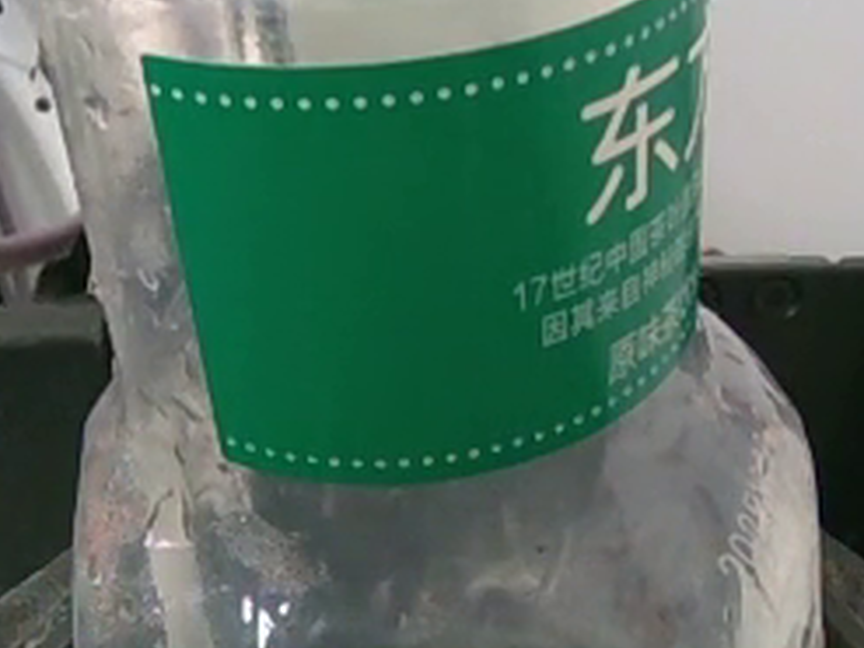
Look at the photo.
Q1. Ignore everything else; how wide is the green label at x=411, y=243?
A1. Approx. 0.035m.

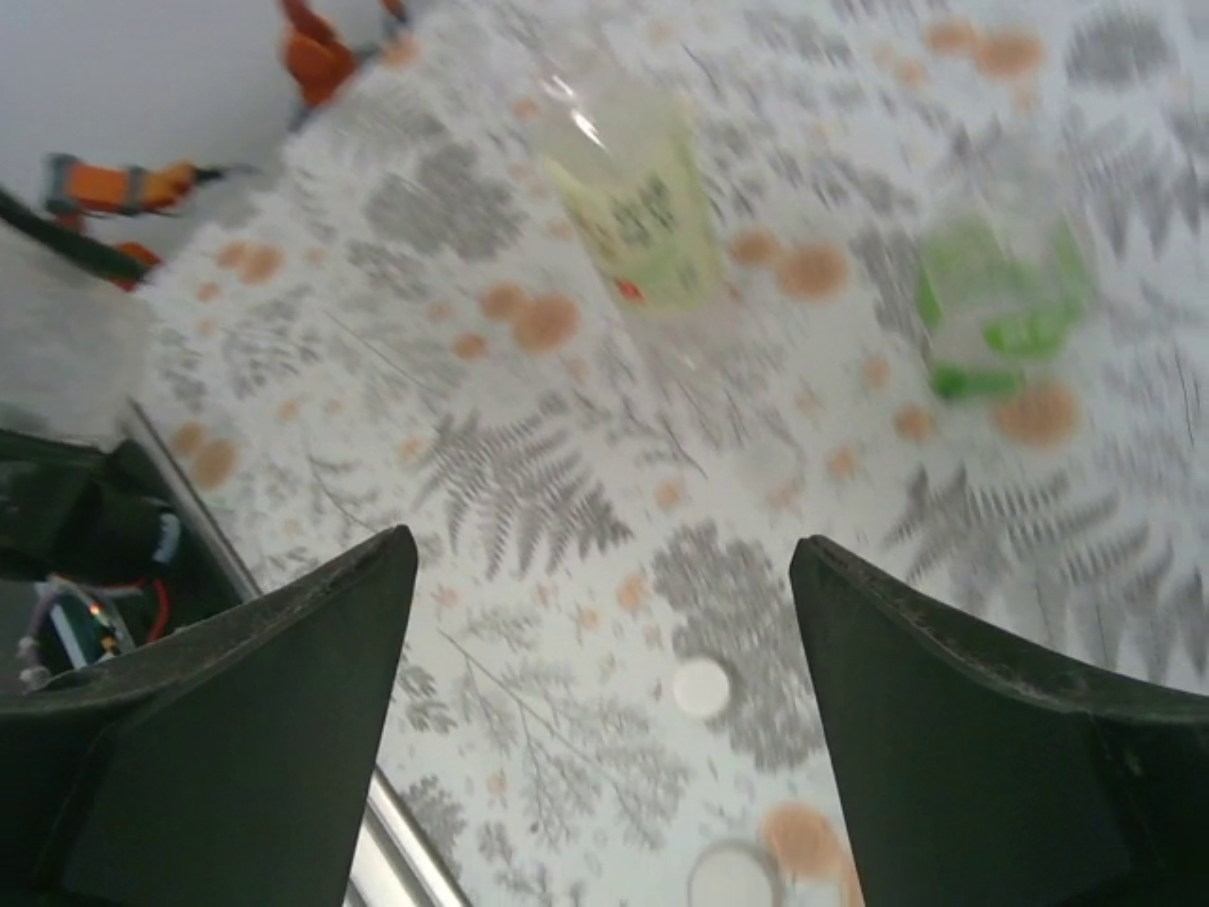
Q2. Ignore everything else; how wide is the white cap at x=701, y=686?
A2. Approx. 0.028m.

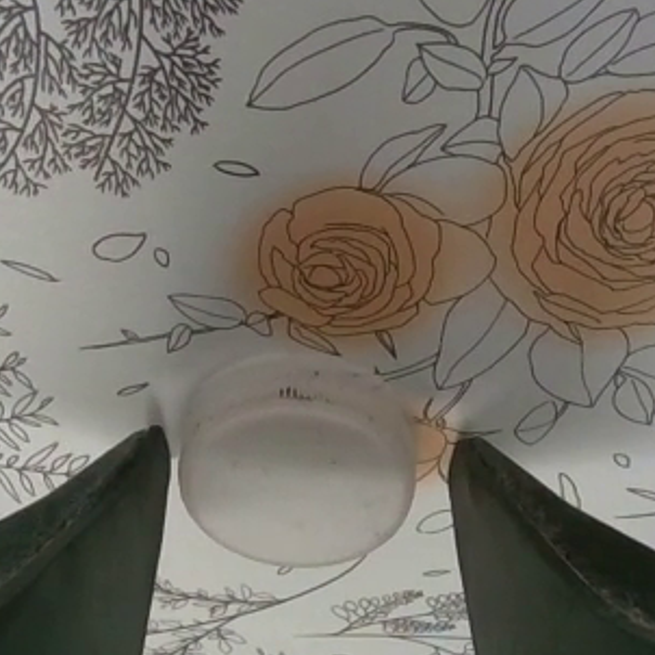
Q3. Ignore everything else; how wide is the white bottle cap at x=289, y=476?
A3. Approx. 0.040m.

